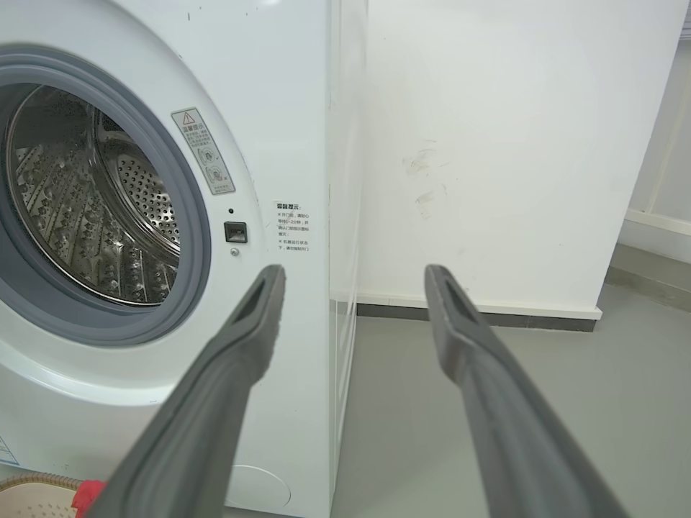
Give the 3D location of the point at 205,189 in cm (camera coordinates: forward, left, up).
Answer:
(35.1, 13.8, 6.9)

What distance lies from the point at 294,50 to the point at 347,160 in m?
0.19

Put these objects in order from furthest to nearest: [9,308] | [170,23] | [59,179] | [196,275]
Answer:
1. [59,179]
2. [9,308]
3. [196,275]
4. [170,23]

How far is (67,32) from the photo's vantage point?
0.991ft

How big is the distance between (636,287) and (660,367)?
454 millimetres

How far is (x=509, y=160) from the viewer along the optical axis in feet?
2.79

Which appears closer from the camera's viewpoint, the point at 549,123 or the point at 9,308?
the point at 9,308

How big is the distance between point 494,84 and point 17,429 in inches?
43.34

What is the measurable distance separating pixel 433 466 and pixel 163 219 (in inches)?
29.18

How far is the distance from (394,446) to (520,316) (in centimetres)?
55.0

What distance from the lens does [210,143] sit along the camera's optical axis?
33.0 centimetres

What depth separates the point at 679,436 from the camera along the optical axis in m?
0.68

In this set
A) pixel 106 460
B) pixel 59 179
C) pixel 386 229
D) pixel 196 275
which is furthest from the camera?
pixel 386 229

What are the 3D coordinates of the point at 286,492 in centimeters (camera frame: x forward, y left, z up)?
(51.6, 8.7, -34.0)

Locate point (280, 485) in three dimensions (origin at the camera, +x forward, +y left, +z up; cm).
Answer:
(51.0, 9.4, -32.5)

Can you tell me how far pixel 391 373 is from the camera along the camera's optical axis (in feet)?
2.84

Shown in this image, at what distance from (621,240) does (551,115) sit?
36.08 inches

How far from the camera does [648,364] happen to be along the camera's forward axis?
2.868 ft

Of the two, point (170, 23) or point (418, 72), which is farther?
point (418, 72)

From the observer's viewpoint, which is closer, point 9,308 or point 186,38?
point 186,38

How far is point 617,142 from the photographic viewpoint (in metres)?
0.81

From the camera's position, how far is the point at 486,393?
0.07 meters

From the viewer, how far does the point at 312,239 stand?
0.34 m
